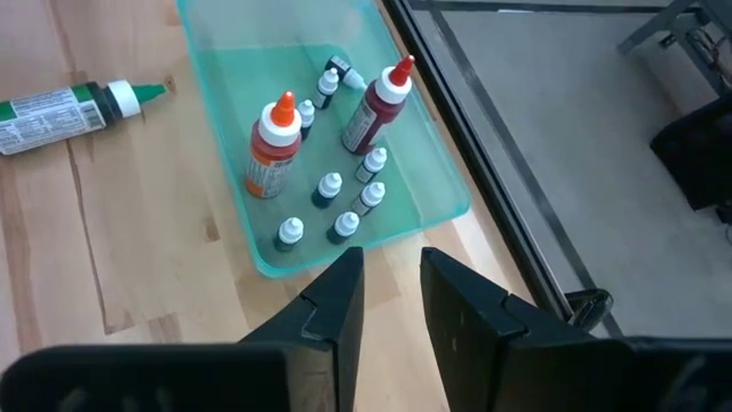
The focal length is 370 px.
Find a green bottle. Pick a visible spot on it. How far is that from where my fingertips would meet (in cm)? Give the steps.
Where the fingertips would meet: at (401, 269), depth ~ 10.9 cm
Green bottle: at (47, 118), depth ~ 25.9 cm
Forward = object depth - fingertip depth = 25.9 - 10.9 = 15.0 cm
Right of the fingertips ~ -23.4 cm
Down from the fingertips ~ -7.9 cm
Distance = sqrt(forward**2 + right**2 + down**2) = sqrt(15.0**2 + (-23.4)**2 + (-7.9)**2) = 28.9 cm
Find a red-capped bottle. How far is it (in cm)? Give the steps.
Position in the image: (380, 108)
Opposite edges: (365, 94), (398, 114)
Apparent size = sqrt((398 - 365)**2 + (114 - 94)**2) = 39 px
Actual size ~ 3.3 cm
Depth = focal length * actual size / apparent size = 370 * 3.3 / 39 = 31.3 cm
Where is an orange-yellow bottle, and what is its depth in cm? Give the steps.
Position in the image: (276, 129)
Opposite edges: (251, 141), (299, 147)
Apparent size = sqrt((299 - 251)**2 + (147 - 141)**2) = 48 px
Actual size ~ 3.3 cm
Depth = focal length * actual size / apparent size = 370 * 3.3 / 48 = 25.4 cm
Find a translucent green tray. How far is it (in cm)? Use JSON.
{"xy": [263, 47], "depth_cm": 38.9}
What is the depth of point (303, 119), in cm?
32.8
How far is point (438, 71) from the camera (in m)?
0.446
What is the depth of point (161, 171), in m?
0.303
